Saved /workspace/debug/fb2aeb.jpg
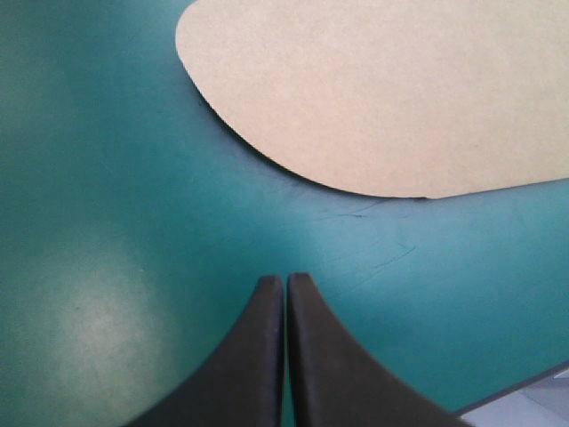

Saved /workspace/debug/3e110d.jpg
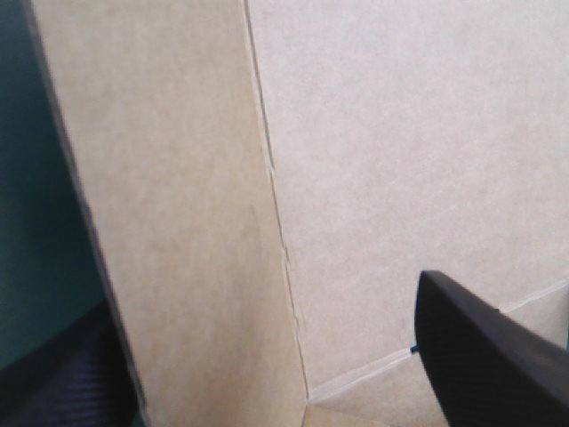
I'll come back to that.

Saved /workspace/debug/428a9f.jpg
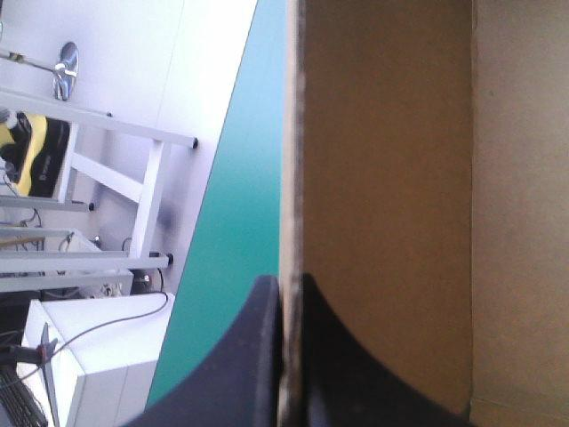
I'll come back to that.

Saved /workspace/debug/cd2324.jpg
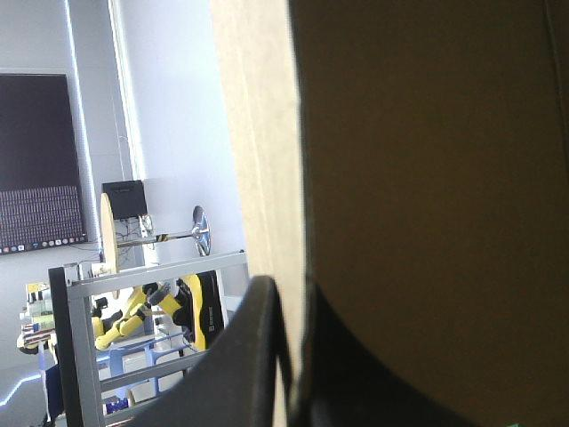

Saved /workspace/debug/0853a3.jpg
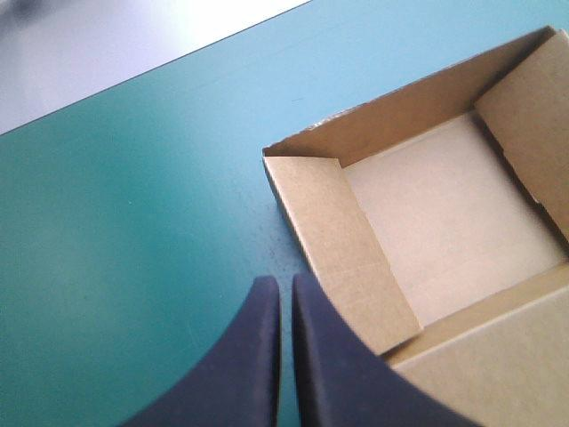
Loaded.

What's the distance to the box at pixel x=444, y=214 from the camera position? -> about 44.3 centimeters
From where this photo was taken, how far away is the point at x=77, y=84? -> about 57.4 centimeters
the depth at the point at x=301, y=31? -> about 56.2 centimeters
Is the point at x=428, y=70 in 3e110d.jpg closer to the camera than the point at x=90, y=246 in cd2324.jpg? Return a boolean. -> true
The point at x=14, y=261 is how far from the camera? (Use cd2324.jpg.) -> about 340.6 centimeters
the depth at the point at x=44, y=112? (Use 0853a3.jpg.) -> about 56.3 centimeters
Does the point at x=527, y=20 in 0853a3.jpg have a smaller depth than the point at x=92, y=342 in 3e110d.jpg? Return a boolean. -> false
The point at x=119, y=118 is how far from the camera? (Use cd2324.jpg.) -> about 381.8 centimeters
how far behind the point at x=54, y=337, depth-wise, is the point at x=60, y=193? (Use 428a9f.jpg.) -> about 123.9 centimeters
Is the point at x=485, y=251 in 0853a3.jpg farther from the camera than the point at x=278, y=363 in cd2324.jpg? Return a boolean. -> true
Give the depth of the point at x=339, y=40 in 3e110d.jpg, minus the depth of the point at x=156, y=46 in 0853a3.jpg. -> -40.9 centimeters
